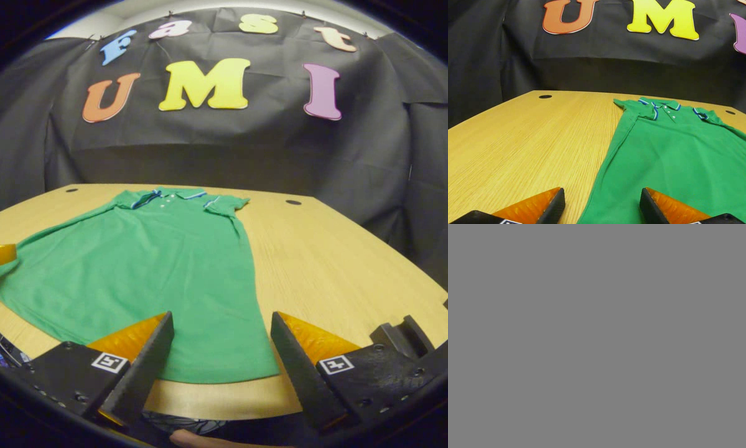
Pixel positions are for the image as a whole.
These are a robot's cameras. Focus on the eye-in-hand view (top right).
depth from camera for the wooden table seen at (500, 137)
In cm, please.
24.2

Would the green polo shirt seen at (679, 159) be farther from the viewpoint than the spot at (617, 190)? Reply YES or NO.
YES

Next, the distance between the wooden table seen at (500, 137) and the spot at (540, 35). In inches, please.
24.0

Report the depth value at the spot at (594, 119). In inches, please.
13.8

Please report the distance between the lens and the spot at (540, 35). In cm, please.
58.8

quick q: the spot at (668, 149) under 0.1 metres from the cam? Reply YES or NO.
NO

